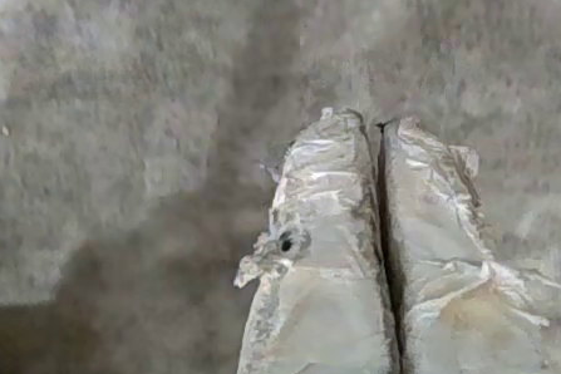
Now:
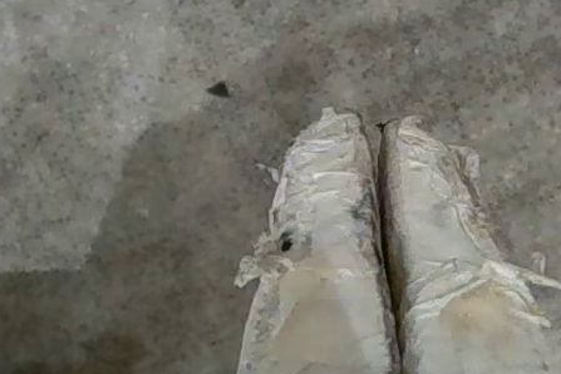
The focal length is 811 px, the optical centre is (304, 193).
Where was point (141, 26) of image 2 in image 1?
out of view
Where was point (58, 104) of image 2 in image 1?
out of view
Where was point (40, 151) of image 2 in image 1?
out of view
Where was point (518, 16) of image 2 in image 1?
out of view
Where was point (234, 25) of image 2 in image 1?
out of view
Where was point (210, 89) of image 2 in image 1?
out of view
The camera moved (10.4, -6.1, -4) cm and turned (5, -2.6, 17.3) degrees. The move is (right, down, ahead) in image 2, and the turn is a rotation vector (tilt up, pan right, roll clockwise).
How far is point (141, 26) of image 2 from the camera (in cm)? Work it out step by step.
Same point in image 1: out of view, so can't triangulate
Depth by eye ≈ 51.6 cm
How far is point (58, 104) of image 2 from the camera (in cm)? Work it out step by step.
Same point in image 1: out of view, so can't triangulate
Depth by eye ≈ 52.7 cm
